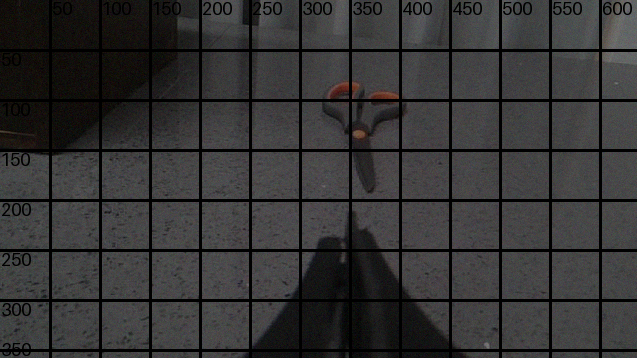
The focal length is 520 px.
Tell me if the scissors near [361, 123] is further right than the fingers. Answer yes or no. yes
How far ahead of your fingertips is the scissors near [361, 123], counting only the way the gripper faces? ~316mm
